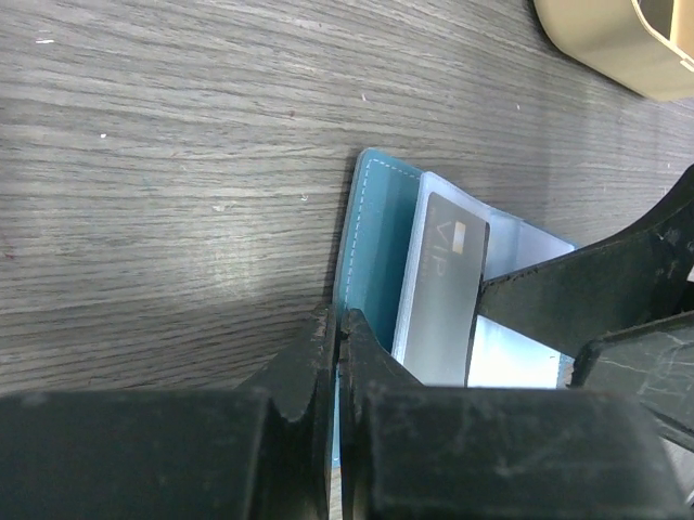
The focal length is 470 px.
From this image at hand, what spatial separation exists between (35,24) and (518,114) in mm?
190

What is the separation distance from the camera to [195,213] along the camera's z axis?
4.88 inches

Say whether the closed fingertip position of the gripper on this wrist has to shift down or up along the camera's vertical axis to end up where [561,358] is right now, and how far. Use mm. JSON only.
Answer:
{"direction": "down", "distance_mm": 32}

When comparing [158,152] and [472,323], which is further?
[472,323]

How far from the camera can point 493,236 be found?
0.19 m

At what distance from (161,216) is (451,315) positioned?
10.6 centimetres

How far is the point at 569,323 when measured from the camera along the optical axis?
18.9 cm

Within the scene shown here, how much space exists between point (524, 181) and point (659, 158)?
185 millimetres

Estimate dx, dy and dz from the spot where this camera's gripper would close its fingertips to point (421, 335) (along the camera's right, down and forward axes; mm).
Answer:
(29, 7, 10)

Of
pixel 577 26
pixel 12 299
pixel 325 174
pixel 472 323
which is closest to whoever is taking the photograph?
pixel 12 299

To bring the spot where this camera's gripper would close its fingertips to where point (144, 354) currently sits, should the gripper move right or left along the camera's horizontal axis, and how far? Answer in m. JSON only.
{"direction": "left", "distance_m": 0.047}

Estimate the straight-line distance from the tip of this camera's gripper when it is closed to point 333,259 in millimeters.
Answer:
20

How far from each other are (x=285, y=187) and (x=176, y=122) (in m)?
0.04

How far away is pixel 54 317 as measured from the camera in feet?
0.34

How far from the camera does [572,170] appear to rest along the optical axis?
25.5 cm

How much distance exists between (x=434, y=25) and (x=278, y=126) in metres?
0.08

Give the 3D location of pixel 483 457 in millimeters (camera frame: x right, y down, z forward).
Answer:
(9, 13, 32)

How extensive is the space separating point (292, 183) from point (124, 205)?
49 millimetres

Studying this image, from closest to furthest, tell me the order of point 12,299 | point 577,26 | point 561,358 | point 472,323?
point 12,299, point 472,323, point 577,26, point 561,358

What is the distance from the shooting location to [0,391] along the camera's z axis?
9.8cm

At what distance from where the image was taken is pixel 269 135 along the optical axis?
137 millimetres

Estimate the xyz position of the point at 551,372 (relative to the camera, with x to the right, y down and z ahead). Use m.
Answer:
(0.101, 0.056, 0.232)

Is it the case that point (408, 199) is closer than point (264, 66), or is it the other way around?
point (264, 66)

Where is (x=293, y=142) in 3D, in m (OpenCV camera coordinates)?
(-0.016, -0.036, 0.142)

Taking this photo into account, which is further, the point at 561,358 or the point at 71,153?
the point at 561,358

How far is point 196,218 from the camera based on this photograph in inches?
4.90

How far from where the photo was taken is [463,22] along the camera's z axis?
0.626ft
